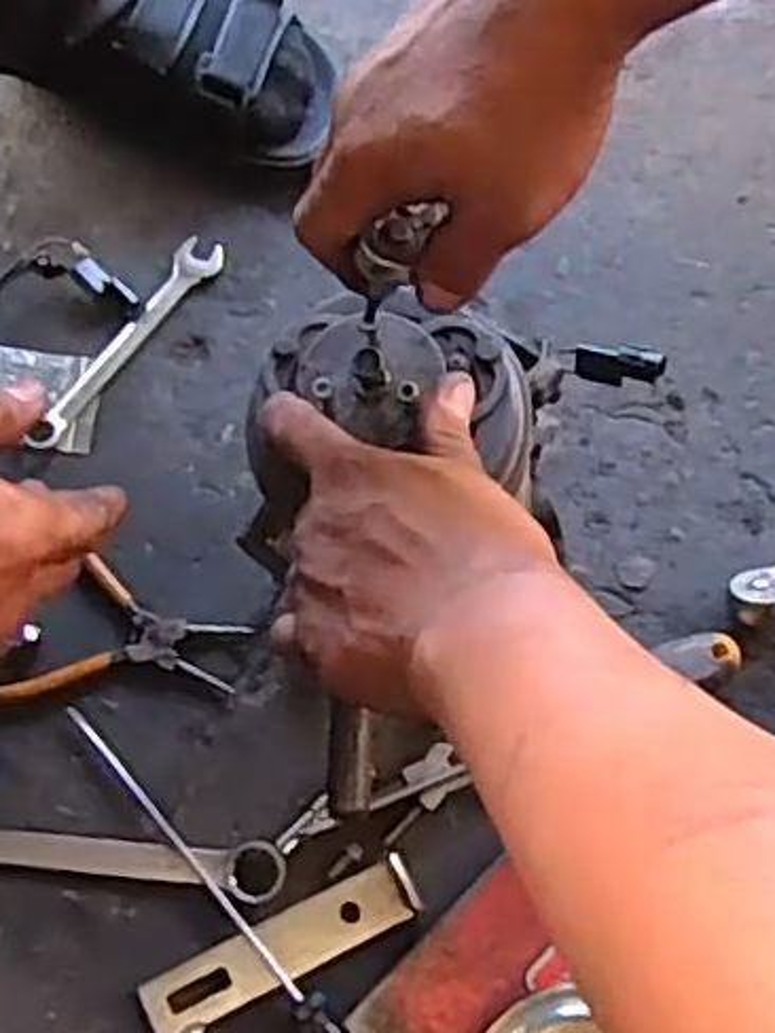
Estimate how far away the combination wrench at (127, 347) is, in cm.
72.1
